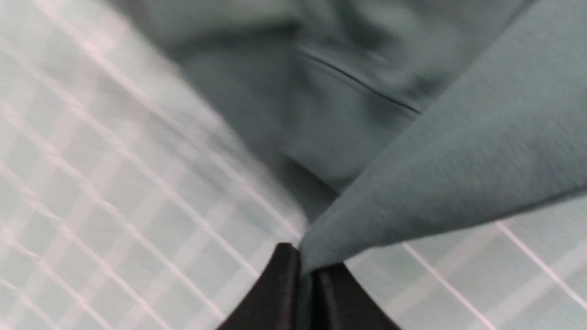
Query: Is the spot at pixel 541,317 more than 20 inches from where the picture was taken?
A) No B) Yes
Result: A
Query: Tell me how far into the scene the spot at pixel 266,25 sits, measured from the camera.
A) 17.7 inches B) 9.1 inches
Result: B
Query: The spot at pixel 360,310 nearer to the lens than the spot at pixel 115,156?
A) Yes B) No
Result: A
